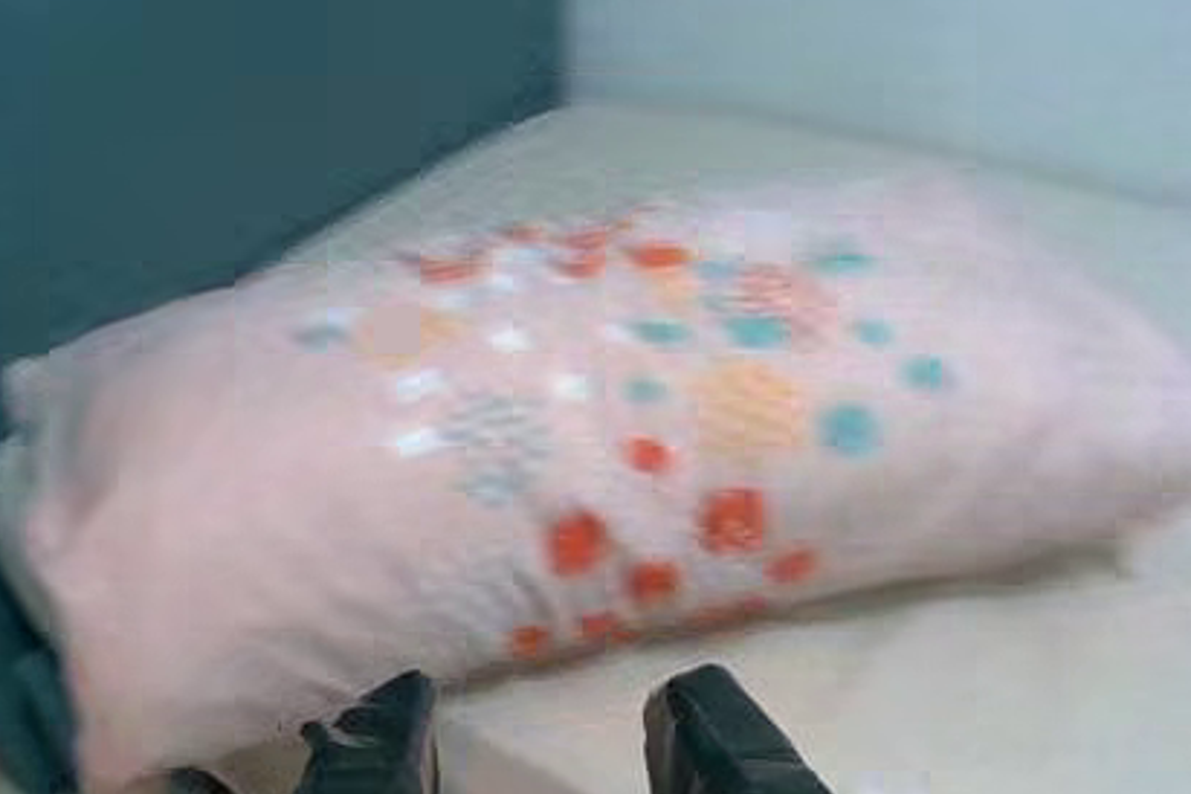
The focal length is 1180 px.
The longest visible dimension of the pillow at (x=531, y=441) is 57.4 cm.
